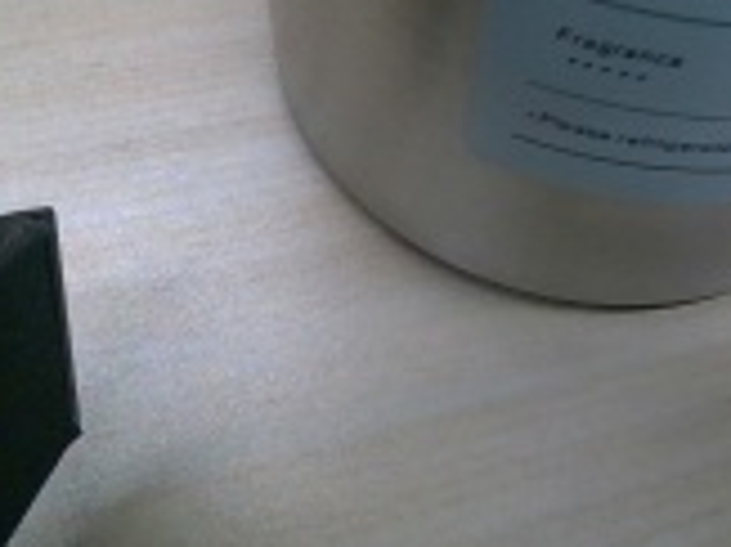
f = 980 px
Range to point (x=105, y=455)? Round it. 11 centimeters
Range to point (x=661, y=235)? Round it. 10 centimeters
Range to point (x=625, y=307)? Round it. 11 centimeters
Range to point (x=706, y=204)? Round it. 9 centimeters
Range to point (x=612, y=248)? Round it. 10 centimeters
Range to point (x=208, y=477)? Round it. 11 centimeters
